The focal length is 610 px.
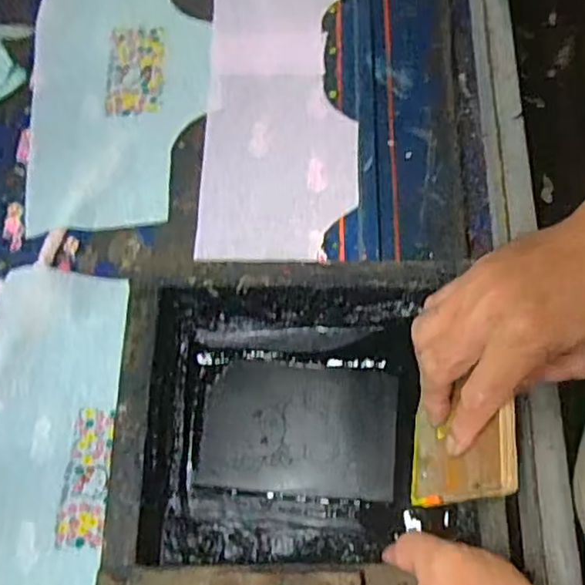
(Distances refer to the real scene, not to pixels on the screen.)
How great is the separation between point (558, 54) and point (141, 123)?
1722mm

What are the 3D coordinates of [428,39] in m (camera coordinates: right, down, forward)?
(0.139, -0.247, 0.630)

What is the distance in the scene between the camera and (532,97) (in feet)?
6.039

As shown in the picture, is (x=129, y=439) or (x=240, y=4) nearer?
(x=129, y=439)

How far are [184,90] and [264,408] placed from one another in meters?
0.314

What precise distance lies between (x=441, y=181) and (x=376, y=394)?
20.6cm

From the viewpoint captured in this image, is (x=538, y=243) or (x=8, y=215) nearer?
(x=538, y=243)

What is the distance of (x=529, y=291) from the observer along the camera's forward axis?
324 mm

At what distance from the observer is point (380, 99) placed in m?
0.584

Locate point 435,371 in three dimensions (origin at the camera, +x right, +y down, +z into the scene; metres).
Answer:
(0.086, 0.047, 0.353)

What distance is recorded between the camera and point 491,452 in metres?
0.338

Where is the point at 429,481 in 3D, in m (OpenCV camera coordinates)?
(0.091, 0.125, 0.386)

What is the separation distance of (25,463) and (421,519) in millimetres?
297

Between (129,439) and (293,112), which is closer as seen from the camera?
(129,439)

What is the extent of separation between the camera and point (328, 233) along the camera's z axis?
0.529 m

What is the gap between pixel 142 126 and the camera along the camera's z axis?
23.84 inches

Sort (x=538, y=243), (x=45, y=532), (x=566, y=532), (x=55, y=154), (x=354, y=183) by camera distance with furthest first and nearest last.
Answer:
(x=55, y=154) → (x=354, y=183) → (x=45, y=532) → (x=566, y=532) → (x=538, y=243)

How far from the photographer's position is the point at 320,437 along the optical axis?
45.3 cm

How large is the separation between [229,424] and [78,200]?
0.241 m

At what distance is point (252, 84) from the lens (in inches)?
23.69

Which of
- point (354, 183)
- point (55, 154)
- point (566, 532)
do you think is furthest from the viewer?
point (55, 154)

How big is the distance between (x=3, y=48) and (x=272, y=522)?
501 mm

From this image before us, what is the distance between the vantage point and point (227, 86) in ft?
1.996
